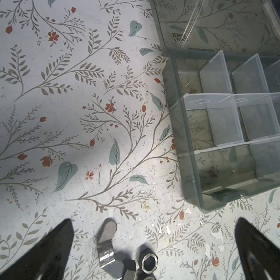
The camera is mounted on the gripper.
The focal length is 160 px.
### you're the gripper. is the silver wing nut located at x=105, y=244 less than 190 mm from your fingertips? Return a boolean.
True

